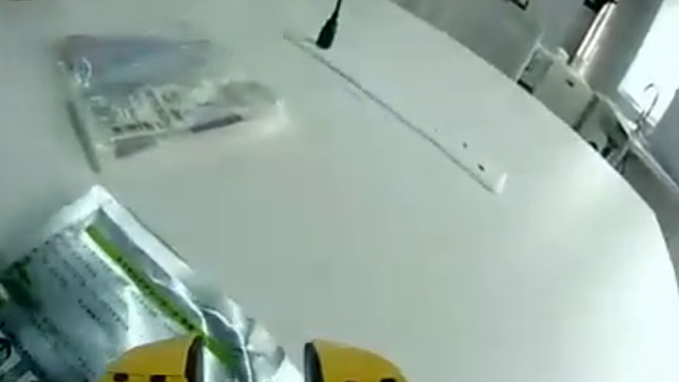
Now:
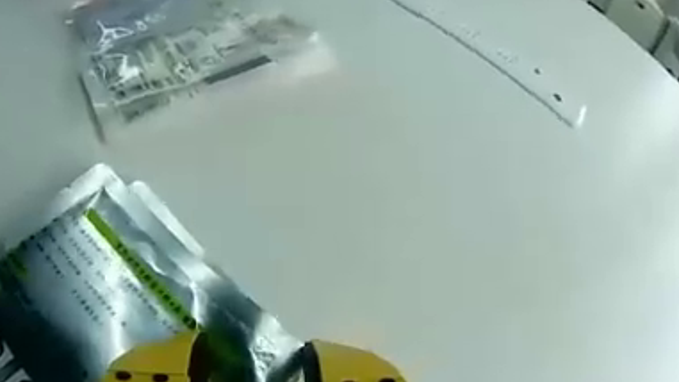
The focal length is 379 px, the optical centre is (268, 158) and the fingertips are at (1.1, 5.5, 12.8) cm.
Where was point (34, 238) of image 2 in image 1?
[37, 251]
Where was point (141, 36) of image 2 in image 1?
[129, 80]
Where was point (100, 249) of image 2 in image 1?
[102, 261]
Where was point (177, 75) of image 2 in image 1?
[165, 121]
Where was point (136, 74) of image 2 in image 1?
[128, 114]
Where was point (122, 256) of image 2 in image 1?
[122, 267]
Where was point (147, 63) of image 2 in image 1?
[137, 106]
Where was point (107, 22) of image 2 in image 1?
[95, 59]
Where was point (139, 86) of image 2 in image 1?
[133, 126]
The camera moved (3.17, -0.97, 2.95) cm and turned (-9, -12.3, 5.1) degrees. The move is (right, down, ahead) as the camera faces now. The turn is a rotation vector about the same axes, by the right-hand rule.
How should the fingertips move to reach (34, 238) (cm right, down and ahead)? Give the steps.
In image 1: (37, 251)
Lens distortion: large, but it has little effect on this depth
With the camera's turn undone = (37, 251) rotated by (9, 12.3, -5.1) degrees = (147, 198)
Disparity in x = 147 - 34 = 113 px
Pixels from centre = 147 - 268 = -121 px
Depth = (focal length · move right - pixels from centre · move ahead) / disparity = (379 · 3.17 - (-121) · 2.95) / 113 = (1201.43 - (-356.95)) / 113 = 1558.38 / 113 = 13.8 cm
Right of the camera ≈ -10.0 cm
Down from the camera ≈ 3.4 cm
Offset = (right, down, depth) - fingertips = (-10.0, 3.4, 13.8) - (1.1, 5.5, 12.8) = (-11.1, -2.1, 1.0) cm
Would the fingertips close on that exact spot? no
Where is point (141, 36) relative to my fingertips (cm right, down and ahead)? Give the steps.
In image 1: (129, 80)
Lens distortion: large, but it has little effect on this depth
With the camera's turn undone = (129, 80) rotated by (9, 12.3, -5.1) degrees = (203, 31)
Disparity in x = 203 - 141 = 62 px
Pixels from centre = 203 - 268 = -65 px
Depth = (focal length · move right - pixels from centre · move ahead) / disparity = (379 · 3.17 - (-65) · 2.95) / 62 = (1201.43 - (-191.75)) / 62 = 1393.18 / 62 = 22.5 cm
Right of the camera ≈ -8.1 cm
Down from the camera ≈ -7.8 cm
Offset = (right, down, depth) - fingertips = (-8.1, -7.8, 22.5) - (1.1, 5.5, 12.8) = (-9.2, -13.3, 9.7) cm
Would the fingertips close on that exact spot? no
